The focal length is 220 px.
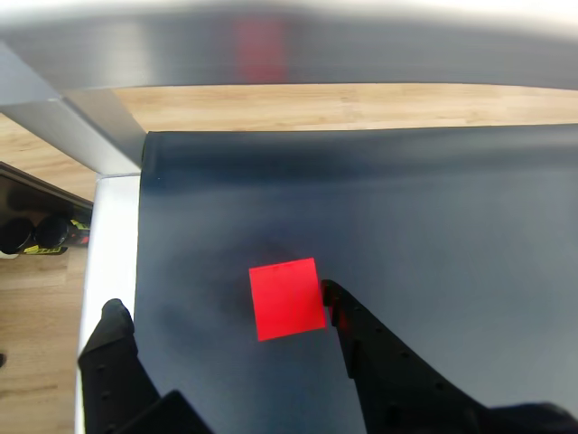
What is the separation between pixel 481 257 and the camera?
6.99 inches

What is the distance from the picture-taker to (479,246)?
17.9cm

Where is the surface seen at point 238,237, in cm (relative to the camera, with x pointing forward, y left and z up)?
(16.5, 3.2, -1.5)

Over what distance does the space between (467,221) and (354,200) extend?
9.6cm

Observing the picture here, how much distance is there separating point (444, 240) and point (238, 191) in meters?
0.168

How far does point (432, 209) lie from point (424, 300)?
2.85 inches

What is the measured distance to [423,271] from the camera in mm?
172

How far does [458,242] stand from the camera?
7.02 inches

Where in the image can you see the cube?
[286,298]

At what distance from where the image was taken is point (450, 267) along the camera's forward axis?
0.571 feet

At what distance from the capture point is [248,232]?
0.544 ft

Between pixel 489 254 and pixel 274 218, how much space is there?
0.580 feet

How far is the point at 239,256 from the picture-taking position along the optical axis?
0.531 feet

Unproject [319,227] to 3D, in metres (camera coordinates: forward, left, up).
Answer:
(0.171, -0.028, -0.008)

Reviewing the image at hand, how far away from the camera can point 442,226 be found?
18.0 cm
